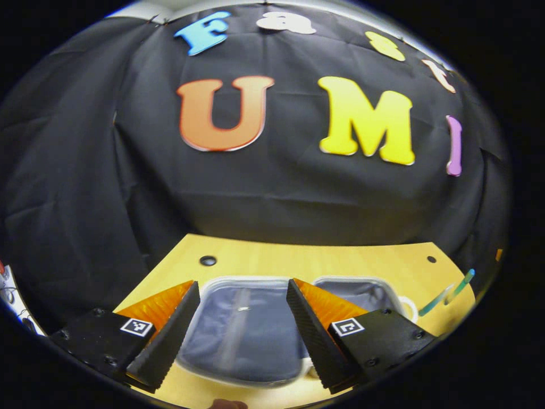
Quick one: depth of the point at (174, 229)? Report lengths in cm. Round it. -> Close to 57 cm.
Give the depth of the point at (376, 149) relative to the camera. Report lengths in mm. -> 461 mm or so.
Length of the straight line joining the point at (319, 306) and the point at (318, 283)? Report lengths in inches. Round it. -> ~10 in
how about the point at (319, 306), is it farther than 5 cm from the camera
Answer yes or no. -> yes
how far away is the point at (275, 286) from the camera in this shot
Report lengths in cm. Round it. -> It's 31 cm away.
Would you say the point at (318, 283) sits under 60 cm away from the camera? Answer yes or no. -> yes
